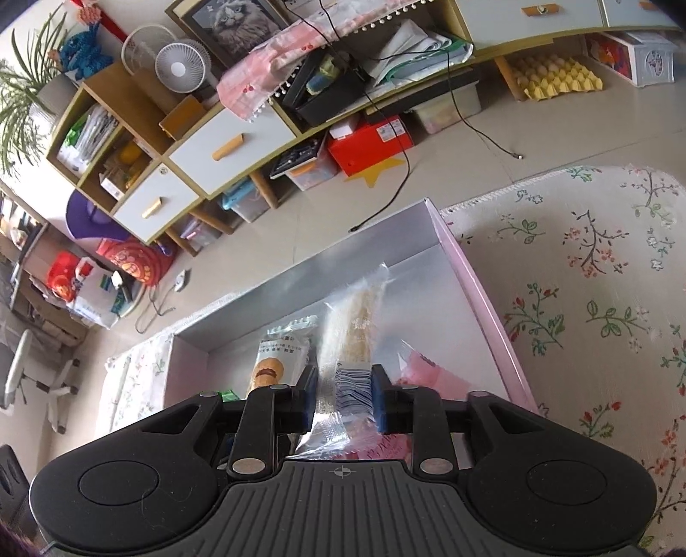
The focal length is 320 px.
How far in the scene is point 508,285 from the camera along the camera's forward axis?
0.185m

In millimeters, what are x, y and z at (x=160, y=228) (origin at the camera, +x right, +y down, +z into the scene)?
(-683, -253, 1037)

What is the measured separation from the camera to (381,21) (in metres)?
0.544

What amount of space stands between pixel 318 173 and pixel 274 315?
2.570ft

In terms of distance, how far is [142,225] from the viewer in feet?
3.322

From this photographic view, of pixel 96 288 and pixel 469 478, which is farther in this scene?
pixel 96 288

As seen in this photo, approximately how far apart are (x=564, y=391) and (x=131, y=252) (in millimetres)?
1496

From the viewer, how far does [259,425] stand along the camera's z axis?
0.236 ft

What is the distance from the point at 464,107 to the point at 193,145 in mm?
788

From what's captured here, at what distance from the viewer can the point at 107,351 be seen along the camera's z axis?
54.64 inches

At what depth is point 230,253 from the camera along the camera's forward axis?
106.8 cm

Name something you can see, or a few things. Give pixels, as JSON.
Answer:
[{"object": "clear rice-cracker packet", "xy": [349, 342]}]

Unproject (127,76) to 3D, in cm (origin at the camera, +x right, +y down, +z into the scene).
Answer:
(-70.2, -71.4, 67.2)

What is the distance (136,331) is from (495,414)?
1531 mm

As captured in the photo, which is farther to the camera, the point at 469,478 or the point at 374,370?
the point at 374,370

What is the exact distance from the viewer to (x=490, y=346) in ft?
0.557

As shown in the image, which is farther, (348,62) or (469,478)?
(348,62)

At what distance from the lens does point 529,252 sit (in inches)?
7.38
